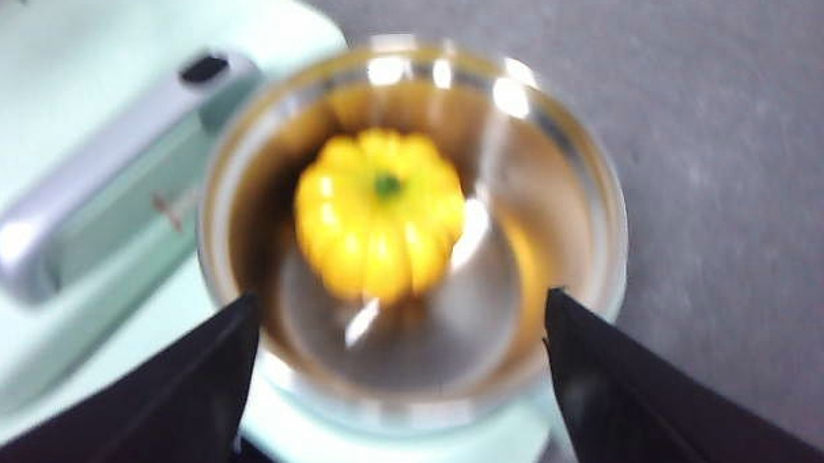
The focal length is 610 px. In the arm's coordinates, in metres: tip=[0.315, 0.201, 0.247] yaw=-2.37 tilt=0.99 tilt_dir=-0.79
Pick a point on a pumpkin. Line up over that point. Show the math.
Pumpkin: at (378, 197)
Spot straight below the gripper: (401, 414)
Gap right in the image ≈ -0.010 m
Gap up in the image ≈ 0.095 m
Image right, in the arm's axes = (cos(yaw), sin(yaw)) = (cos(-2.37), sin(-2.37)) = (-0.717, -0.697)
Image up, in the arm's axes = (-sin(yaw), cos(yaw)) = (0.697, -0.717)
Move = gap right × image right + gap up × image up = -0.010 × (-0.717, -0.697) + 0.095 × (0.697, -0.717) = (0.073, -0.061) m
Target = tip + move = (0.315, 0.201) + (0.073, -0.061) = (0.388, 0.140) m
Distance to move = √(0.073² + (-0.061)²) = 0.095 m
Lined up already (within 0.02 m)? 0.095 ≥ 0.02, so no
